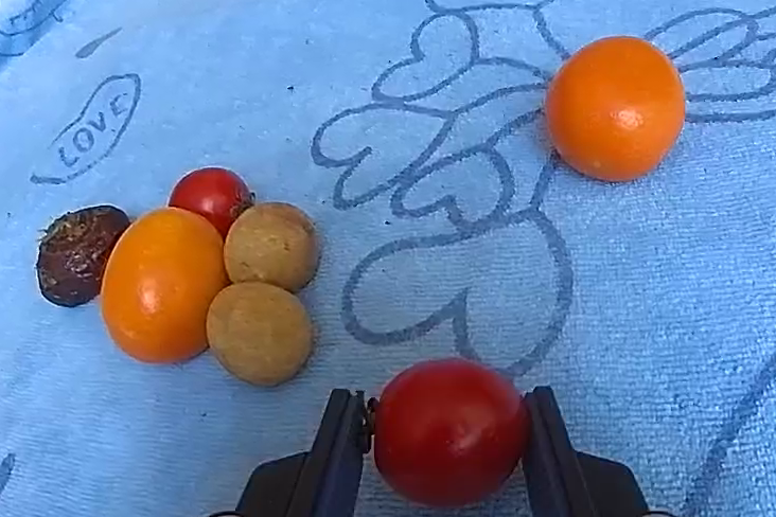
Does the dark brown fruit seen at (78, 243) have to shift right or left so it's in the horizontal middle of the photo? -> Right.
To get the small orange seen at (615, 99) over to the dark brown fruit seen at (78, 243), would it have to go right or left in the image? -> Left.
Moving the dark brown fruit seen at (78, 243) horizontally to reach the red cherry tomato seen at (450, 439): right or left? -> Right.
